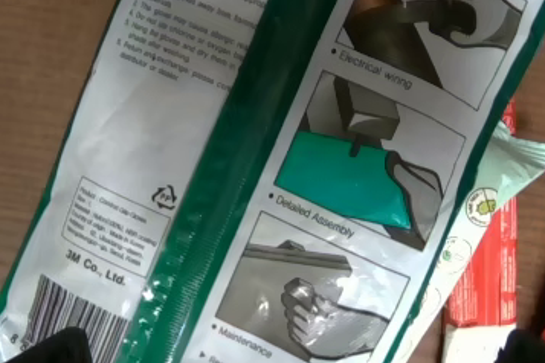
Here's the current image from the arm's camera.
Relative to the bag seen at (241, 221), is the gripper on the right? Return JSON.

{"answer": true}

Which horizontal direction does the barcode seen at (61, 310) take toward the bag seen at (241, 221) in this image, right or left? Return JSON.

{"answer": "right"}

Using the bag seen at (241, 221) as the origin, is the barcode up or down along the image's vertical axis? Return JSON.

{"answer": "down"}

